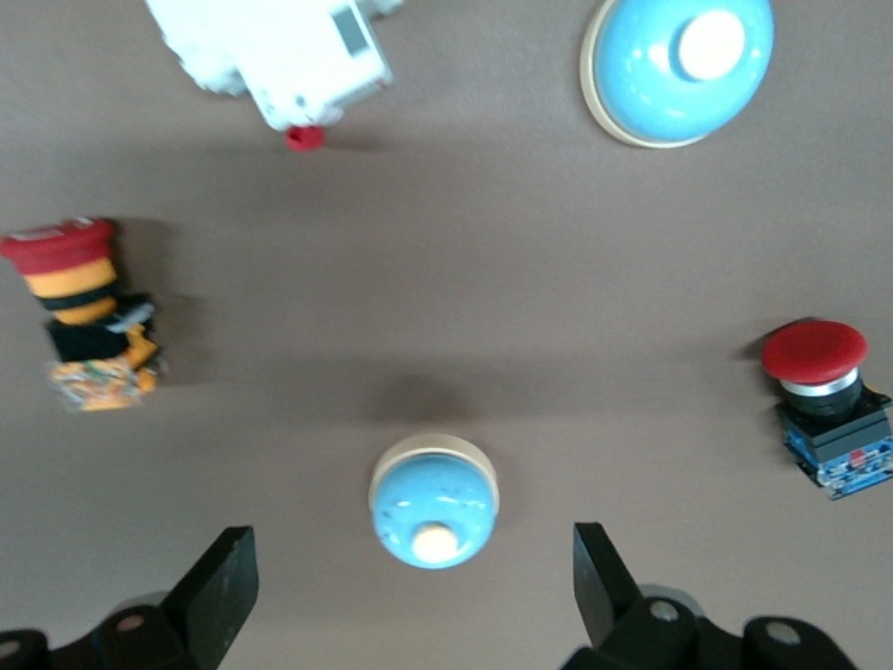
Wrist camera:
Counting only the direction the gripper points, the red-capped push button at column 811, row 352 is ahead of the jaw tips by six centimetres.
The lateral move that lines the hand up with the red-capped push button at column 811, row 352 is sixteen centimetres right.
